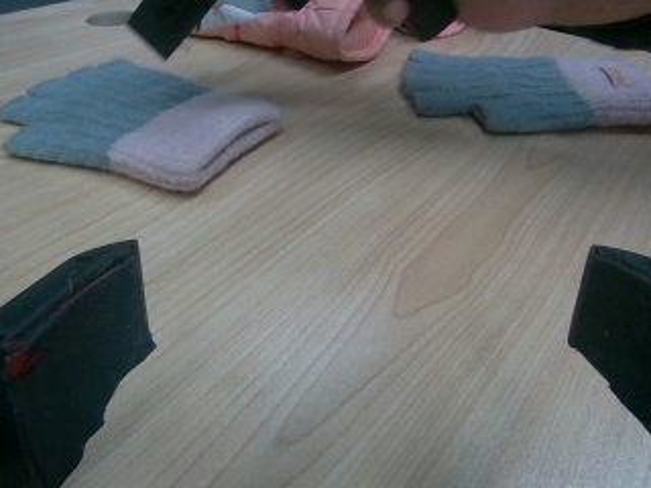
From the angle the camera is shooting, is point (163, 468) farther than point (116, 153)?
No

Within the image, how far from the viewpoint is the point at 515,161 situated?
237 mm

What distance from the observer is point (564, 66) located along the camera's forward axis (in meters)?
0.300

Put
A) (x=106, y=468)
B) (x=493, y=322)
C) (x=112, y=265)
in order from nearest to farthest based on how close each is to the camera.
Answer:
(x=112, y=265) → (x=106, y=468) → (x=493, y=322)

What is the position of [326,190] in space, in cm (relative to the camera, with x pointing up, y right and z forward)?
(2.6, 0.0, 21.3)

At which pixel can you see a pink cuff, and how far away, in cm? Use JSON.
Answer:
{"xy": [192, 139], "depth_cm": 21.8}

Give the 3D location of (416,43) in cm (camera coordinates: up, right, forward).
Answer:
(16.7, 7.5, 36.9)

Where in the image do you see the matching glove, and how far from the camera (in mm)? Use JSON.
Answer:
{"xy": [538, 92], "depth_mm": 275}

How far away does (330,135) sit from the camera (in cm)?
25.3

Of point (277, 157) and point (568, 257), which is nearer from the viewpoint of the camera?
point (568, 257)

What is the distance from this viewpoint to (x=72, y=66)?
32.1 centimetres

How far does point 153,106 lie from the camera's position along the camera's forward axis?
9.91 inches

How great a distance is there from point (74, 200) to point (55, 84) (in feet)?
0.394

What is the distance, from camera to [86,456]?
11.7 centimetres

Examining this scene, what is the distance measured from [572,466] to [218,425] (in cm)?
9.9

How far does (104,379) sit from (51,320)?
0.018 metres

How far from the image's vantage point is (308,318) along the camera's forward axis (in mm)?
156

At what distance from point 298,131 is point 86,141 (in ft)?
0.368

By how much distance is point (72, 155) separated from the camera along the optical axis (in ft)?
0.717
